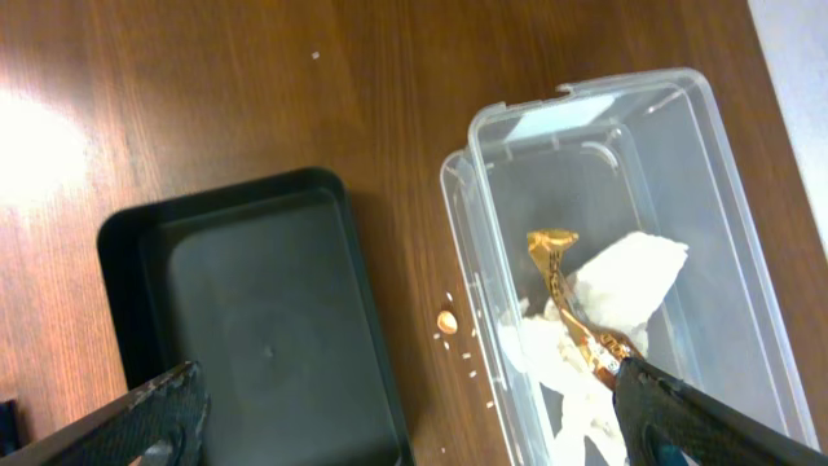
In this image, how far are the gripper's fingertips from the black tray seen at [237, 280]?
29.7 cm
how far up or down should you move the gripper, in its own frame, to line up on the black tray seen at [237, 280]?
down 11.7 cm
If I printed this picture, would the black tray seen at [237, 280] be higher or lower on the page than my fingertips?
higher
